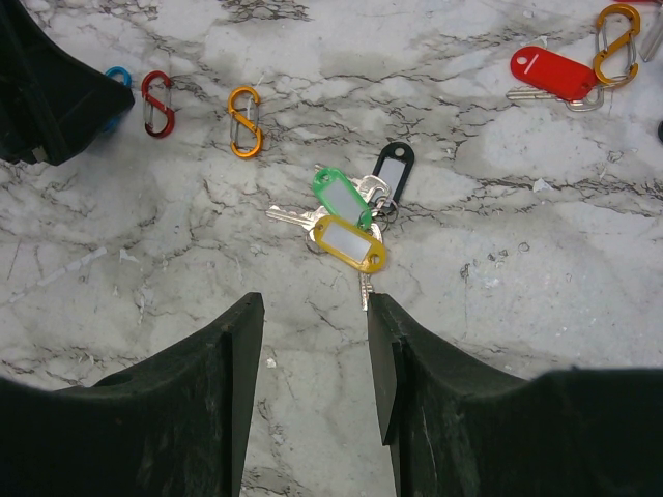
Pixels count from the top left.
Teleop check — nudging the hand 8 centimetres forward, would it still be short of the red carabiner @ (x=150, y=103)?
Yes.
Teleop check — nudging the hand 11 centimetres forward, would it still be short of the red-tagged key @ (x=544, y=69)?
Yes.
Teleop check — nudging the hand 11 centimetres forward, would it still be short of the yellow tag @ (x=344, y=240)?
No.
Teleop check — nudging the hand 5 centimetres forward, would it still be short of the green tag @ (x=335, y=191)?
Yes.
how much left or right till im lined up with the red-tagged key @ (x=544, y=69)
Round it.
13 centimetres to the right.
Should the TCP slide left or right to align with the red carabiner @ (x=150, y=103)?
Left.
